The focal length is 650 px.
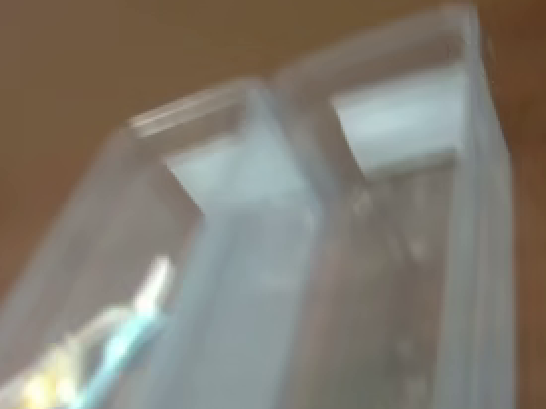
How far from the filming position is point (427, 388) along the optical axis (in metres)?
0.30

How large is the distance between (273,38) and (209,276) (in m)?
0.38

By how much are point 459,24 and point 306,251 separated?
0.569 feet

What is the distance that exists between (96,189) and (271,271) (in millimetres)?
131

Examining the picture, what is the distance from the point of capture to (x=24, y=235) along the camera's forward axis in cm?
70.3

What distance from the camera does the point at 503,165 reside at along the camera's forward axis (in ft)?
1.22

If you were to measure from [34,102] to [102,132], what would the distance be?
0.08 m

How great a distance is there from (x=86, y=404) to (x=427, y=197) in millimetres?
263

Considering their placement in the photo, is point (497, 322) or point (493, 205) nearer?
point (497, 322)

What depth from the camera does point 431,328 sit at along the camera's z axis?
329mm

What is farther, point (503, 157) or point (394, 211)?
point (394, 211)

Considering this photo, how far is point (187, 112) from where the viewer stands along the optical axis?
453mm

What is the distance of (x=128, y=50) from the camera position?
71.8cm

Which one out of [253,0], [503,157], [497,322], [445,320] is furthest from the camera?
[253,0]

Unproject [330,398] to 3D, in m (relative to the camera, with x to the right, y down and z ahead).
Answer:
(0.031, 0.102, 0.331)

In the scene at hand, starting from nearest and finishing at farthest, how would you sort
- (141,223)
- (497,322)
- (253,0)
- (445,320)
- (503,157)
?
(497,322), (445,320), (503,157), (141,223), (253,0)

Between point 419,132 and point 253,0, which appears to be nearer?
point 419,132

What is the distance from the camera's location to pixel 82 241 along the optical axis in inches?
16.98

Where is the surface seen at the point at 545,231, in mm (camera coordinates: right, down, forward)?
(149, 14, 336)

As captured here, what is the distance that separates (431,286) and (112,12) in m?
0.48

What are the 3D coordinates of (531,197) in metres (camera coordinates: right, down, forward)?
(0.151, -0.004, 0.360)

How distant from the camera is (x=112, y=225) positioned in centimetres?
45.9

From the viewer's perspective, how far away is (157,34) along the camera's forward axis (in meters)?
0.70
